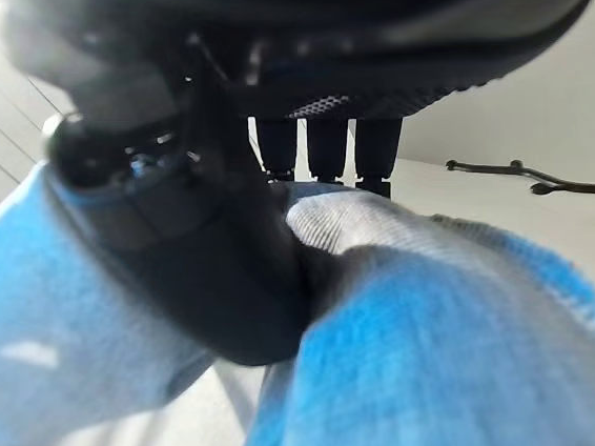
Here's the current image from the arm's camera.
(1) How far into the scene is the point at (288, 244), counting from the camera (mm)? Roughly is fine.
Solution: 69 mm.
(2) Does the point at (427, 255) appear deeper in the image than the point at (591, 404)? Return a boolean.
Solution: True
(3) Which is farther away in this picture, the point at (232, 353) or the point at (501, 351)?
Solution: The point at (232, 353).
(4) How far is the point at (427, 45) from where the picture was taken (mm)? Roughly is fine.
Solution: 56 mm.
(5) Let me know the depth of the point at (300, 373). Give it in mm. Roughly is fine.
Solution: 58 mm.
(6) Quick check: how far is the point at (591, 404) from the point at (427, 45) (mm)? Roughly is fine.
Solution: 61 mm.
